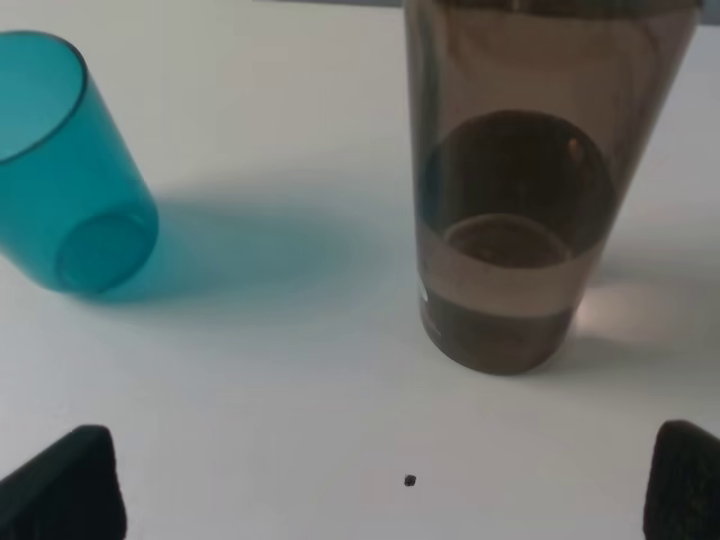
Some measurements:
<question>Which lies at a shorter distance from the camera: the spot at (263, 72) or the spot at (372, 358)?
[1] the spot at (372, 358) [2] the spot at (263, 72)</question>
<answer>1</answer>
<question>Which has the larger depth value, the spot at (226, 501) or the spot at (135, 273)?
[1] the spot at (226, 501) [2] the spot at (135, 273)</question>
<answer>2</answer>
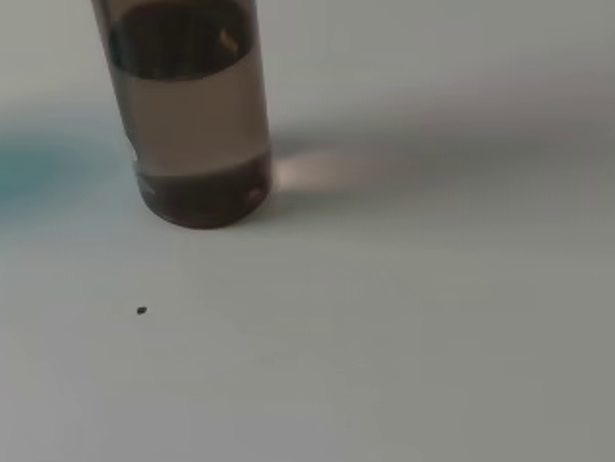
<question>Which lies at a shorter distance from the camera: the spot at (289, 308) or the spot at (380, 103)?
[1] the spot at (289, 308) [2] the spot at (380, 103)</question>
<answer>1</answer>
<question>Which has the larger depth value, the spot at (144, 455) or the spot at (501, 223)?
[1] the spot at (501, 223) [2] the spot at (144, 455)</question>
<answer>1</answer>
